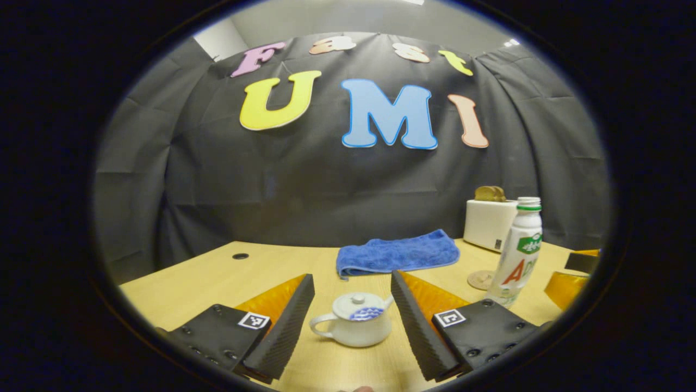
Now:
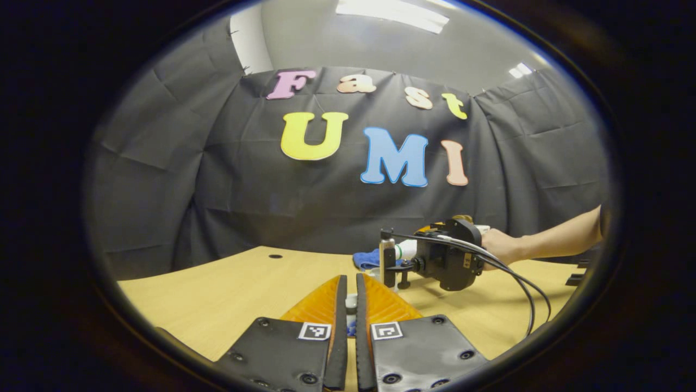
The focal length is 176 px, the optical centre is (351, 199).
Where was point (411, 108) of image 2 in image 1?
[404, 61]
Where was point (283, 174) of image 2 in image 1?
[246, 152]
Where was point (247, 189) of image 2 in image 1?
[209, 176]
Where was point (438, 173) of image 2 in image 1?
[450, 132]
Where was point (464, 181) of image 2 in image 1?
[484, 142]
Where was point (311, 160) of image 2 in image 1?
[275, 127]
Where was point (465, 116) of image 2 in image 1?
[471, 73]
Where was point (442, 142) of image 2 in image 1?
[450, 97]
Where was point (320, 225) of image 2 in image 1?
[295, 212]
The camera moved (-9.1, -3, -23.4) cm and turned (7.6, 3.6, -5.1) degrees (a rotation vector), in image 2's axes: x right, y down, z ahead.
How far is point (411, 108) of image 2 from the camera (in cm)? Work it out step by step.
In image 1: (404, 61)
Lens distortion: too large to triangulate
Depth ≈ 90.3 cm
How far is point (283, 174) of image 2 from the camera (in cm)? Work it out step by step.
In image 1: (246, 152)
Lens distortion: too large to triangulate
Depth ≈ 76.0 cm
